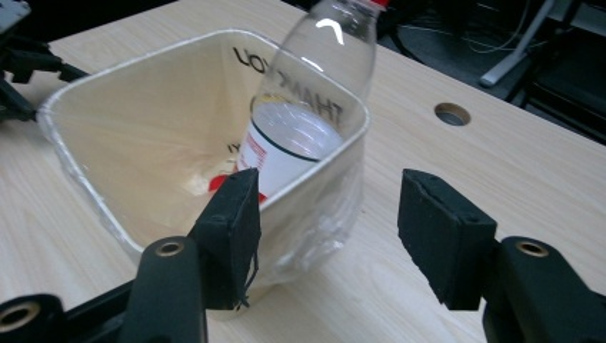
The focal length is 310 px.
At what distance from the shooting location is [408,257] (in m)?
0.289

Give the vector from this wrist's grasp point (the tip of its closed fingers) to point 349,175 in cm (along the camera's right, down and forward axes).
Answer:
(2.1, -0.4, 8.8)

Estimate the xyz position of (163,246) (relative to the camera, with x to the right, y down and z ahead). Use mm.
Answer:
(-30, 16, 68)

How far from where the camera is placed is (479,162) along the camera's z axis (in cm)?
36.9

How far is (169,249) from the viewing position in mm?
67

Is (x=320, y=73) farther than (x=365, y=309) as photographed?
No

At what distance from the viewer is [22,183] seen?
0.321m

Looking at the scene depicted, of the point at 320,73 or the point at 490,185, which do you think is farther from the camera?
the point at 490,185

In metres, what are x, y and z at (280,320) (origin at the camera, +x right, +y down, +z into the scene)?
(-0.017, 0.121, 0.250)

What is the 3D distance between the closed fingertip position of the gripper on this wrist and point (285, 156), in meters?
0.070

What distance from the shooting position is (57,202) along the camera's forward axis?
0.309 metres

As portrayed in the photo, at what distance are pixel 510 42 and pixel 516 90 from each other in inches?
43.71

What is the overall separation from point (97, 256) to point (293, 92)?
0.784 ft

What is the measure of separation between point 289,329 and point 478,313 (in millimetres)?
159

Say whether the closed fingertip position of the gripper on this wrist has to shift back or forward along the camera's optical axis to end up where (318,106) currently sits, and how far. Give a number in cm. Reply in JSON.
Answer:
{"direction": "forward", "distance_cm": 6.0}

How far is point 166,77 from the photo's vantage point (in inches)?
9.54

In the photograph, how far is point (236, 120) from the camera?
31.7 centimetres

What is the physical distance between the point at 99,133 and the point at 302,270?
0.556 feet

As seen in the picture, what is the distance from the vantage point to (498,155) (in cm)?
37.8

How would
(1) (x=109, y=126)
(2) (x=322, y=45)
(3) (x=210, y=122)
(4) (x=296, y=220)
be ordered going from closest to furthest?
(2) (x=322, y=45)
(4) (x=296, y=220)
(1) (x=109, y=126)
(3) (x=210, y=122)

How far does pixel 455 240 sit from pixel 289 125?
121 mm

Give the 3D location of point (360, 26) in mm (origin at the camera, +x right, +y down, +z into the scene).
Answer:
(29, -73, 156)

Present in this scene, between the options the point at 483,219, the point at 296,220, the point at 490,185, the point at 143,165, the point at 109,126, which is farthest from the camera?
the point at 490,185

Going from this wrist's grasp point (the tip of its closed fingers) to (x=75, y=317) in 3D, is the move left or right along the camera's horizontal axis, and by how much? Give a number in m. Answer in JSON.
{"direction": "left", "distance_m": 0.050}

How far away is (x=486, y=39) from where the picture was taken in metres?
1.821

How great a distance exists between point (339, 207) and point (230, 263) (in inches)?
5.79

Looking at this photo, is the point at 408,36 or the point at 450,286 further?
the point at 408,36
